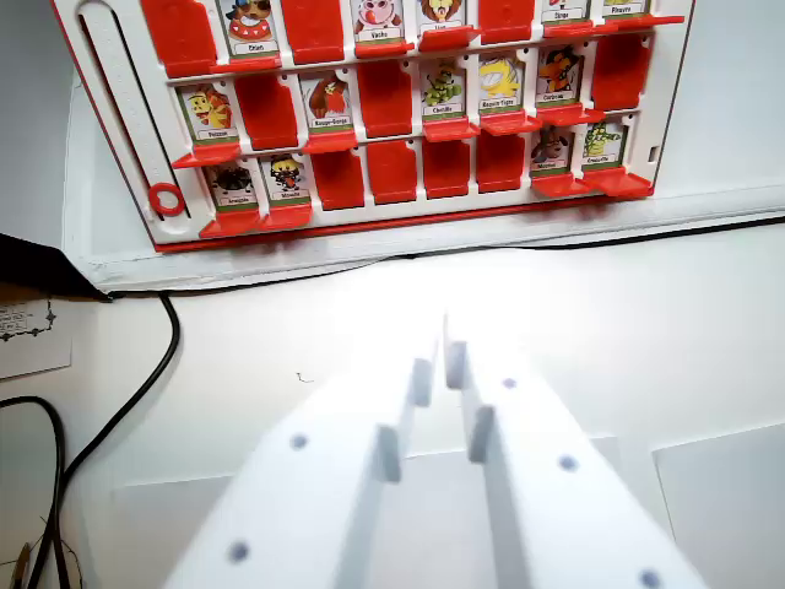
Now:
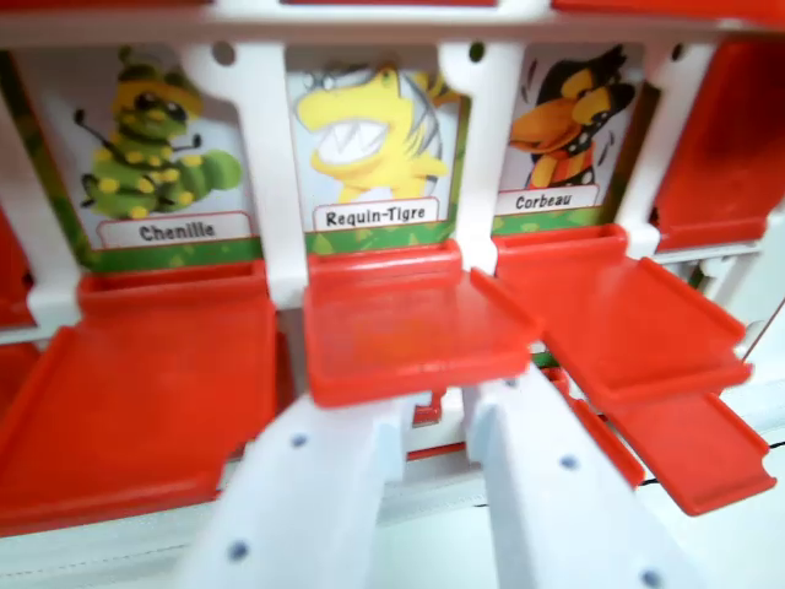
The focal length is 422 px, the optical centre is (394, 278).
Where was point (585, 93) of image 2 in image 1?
[561, 59]
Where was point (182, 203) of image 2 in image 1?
[445, 100]
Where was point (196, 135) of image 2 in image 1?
[452, 80]
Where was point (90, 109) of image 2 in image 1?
[430, 74]
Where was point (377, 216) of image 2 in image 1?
[498, 103]
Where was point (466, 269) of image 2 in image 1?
[526, 115]
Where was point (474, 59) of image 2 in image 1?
[525, 52]
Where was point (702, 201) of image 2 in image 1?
[607, 91]
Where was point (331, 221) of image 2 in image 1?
[484, 105]
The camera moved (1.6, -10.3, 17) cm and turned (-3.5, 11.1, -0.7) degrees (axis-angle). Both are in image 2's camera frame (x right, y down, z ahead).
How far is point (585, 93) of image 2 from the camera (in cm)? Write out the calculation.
Same point in image 1: (561, 59)
Lens distortion: small
Without the rotation = (561, 59) rotated by (3.5, -11.1, 0.7) degrees = (479, 40)
Shift in x = 479 - 585 = -106 px
Pixels from centre = 479 - 394 = 85 px
Depth = (focal length · move right - pixels from centre · move ahead) / shift = (422 · 1.6 - 85 · 17) / (-106) = (675.2 - 1445) / (-106) = -769.8 / (-106) = 7.3 cm
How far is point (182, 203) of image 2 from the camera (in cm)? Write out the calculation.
Same point in image 1: (445, 100)
Lens distortion: small
Without the rotation = (445, 100) rotated by (3.5, -11.1, 0.7) degrees = (366, 70)
Shift in x = 366 - 182 = 184 px
Pixels from centre = 366 - 394 = -28 px
Depth = (focal length · move right - pixels from centre · move ahead) / shift = (422 · 1.6 - (-28) · 17) / 184 = (675.2 - (-476)) / 184 = 1151.2 / 184 = 6.3 cm
